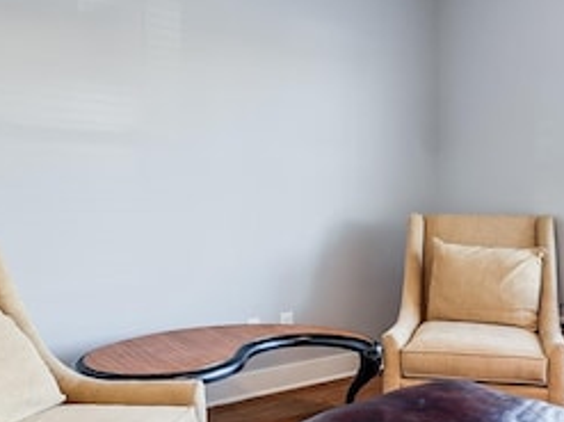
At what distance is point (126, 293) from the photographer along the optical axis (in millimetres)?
3311

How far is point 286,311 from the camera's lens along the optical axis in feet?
12.4

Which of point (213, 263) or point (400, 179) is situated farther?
point (400, 179)

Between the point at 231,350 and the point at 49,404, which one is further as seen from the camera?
the point at 231,350

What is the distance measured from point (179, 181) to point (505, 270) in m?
1.69

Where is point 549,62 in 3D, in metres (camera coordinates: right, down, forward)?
(1.47, -0.81, 3.54)

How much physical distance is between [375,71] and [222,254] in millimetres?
1482

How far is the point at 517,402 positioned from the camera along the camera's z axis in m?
2.01

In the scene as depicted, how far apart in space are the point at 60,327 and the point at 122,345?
12.7 inches

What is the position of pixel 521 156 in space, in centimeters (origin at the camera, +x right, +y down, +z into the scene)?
(138, -31, 371)

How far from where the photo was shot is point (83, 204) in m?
3.20

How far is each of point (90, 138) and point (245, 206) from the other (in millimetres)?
871

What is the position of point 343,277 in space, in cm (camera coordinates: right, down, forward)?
(38, 39, 399)

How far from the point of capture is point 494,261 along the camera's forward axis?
3283mm

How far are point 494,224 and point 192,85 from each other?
5.75 feet

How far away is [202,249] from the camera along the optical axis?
352 cm

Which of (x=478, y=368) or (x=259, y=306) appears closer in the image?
(x=478, y=368)

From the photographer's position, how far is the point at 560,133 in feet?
11.4

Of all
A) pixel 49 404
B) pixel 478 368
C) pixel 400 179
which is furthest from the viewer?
pixel 400 179

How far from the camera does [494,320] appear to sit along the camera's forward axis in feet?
10.4

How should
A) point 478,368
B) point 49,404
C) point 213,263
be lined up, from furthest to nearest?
point 213,263 → point 478,368 → point 49,404

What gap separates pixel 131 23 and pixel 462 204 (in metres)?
2.19

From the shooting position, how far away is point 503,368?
2.79 m
